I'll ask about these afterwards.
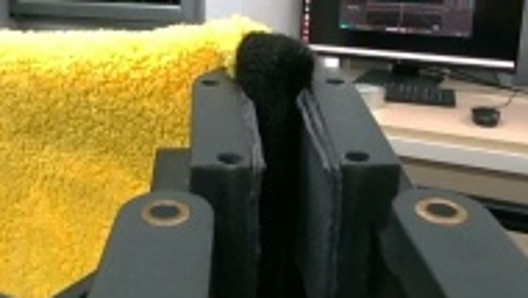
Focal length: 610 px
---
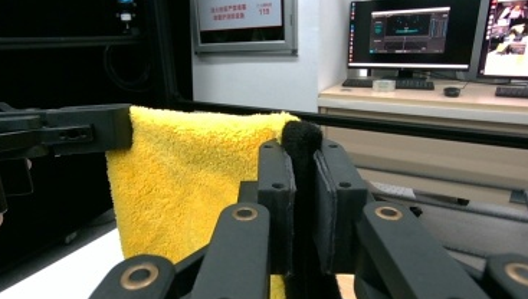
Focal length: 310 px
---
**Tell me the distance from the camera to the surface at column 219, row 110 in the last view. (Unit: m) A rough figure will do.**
1.4

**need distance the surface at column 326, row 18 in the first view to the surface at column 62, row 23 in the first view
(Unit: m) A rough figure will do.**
0.8

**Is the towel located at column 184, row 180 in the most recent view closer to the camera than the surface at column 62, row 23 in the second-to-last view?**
Yep.

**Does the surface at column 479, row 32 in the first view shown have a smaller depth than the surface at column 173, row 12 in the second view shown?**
Nope.

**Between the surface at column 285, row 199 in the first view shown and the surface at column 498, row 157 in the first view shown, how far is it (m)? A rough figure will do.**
1.3

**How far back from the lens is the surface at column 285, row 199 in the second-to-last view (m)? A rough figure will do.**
0.1

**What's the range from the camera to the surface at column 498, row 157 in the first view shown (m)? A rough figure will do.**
1.3

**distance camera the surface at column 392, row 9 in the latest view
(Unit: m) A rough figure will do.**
1.6

